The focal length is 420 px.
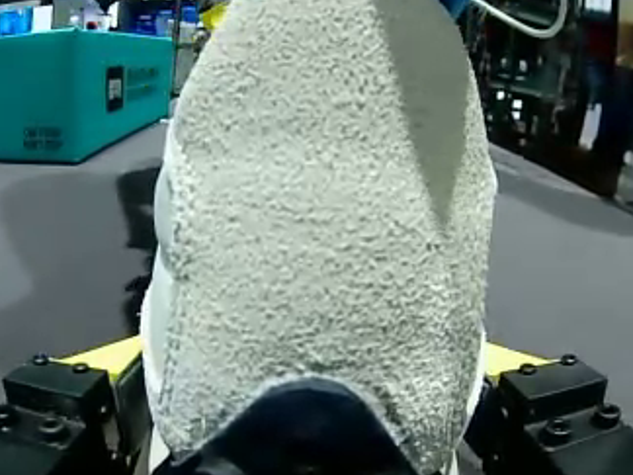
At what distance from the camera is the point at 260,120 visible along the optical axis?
0.203 ft

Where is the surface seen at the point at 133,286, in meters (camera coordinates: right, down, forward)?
(-0.091, 0.026, 0.193)

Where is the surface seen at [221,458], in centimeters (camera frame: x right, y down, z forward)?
(-1.5, 3.6, 5.9)

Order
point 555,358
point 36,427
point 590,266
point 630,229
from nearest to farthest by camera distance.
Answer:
1. point 36,427
2. point 555,358
3. point 590,266
4. point 630,229

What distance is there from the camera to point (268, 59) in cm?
6.1

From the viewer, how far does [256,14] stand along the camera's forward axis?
6.1 centimetres

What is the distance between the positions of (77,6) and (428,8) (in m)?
5.578

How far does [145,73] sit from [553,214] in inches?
22.29

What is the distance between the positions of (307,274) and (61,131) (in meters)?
0.411

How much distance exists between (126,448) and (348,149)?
7.8cm

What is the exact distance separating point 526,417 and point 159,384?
6.8 centimetres

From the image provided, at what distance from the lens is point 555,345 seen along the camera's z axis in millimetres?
170

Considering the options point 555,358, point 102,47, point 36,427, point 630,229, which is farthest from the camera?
point 102,47

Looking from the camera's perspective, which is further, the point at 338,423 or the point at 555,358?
the point at 555,358

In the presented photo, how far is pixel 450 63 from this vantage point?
0.063 m

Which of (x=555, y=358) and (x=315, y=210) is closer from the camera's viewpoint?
(x=315, y=210)

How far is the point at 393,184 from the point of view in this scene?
0.062 metres

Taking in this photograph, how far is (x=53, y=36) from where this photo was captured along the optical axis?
12.37 inches

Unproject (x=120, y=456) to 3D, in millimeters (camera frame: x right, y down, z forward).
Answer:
(-42, 48, 73)

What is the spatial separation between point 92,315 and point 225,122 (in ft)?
0.478

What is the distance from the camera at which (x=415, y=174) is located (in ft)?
0.205

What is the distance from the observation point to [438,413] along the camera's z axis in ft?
0.208

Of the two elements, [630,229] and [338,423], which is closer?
[338,423]
